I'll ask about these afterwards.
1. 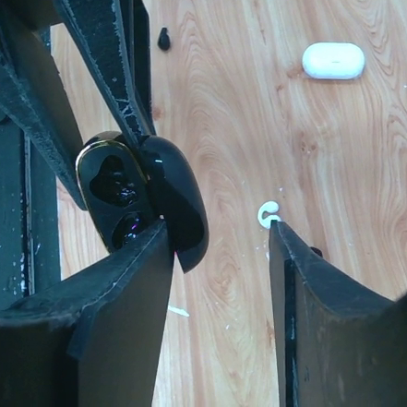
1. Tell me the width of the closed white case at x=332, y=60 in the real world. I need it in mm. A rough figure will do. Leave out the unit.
40
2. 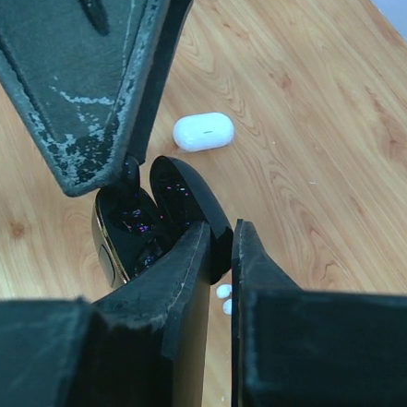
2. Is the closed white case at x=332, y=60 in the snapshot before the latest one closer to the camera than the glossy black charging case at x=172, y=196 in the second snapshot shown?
No.
